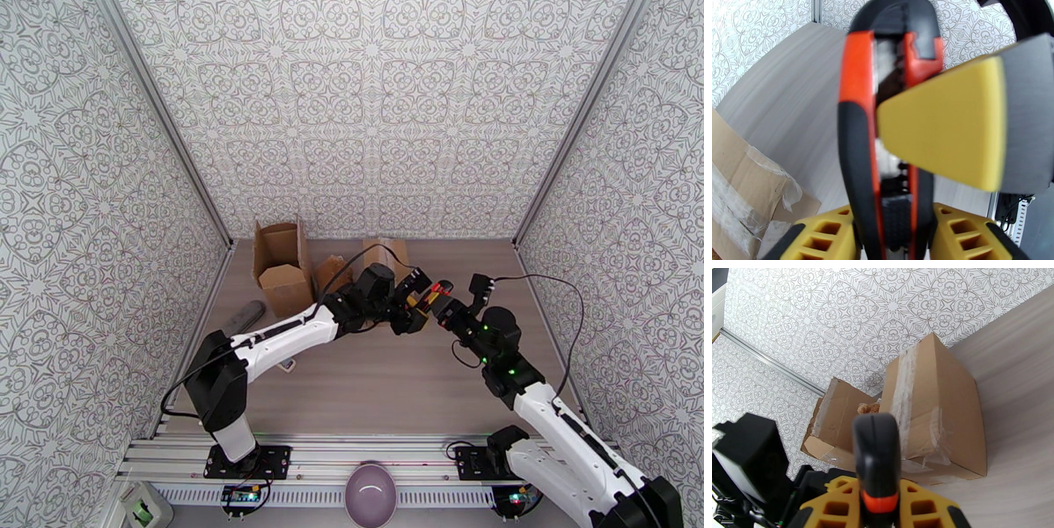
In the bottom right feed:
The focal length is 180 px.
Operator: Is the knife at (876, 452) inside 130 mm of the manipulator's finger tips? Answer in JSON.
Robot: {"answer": true}
